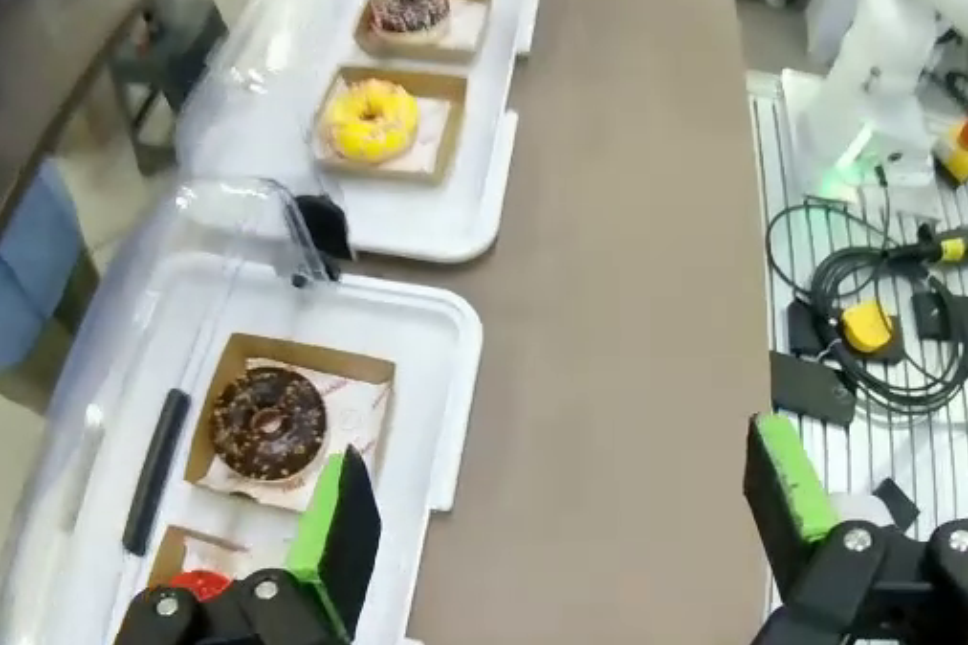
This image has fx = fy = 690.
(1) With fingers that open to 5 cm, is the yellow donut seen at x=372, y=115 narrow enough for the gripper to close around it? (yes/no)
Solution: no
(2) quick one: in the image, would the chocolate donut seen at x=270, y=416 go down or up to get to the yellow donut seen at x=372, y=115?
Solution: up
